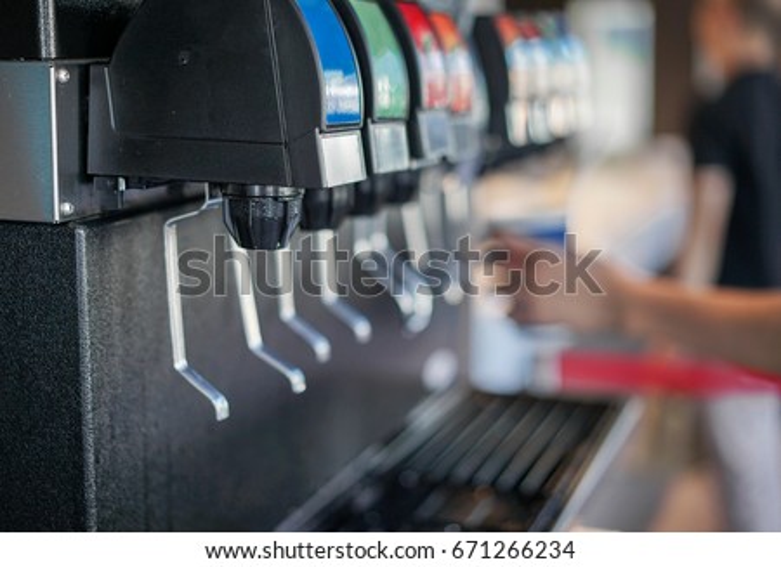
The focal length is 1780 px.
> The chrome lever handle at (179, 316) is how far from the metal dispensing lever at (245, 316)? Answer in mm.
63
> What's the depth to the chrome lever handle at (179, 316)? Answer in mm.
1076
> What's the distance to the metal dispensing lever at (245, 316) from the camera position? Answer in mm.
1128
